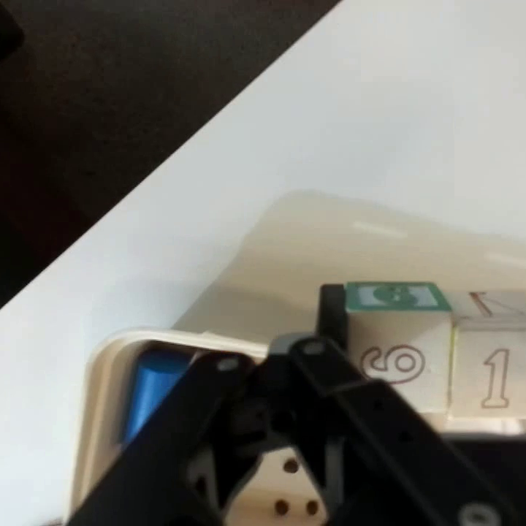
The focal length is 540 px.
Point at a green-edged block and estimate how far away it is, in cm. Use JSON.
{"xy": [371, 294], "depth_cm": 15.2}
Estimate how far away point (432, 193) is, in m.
0.309
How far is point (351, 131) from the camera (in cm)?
29.6
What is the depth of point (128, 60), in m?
1.019
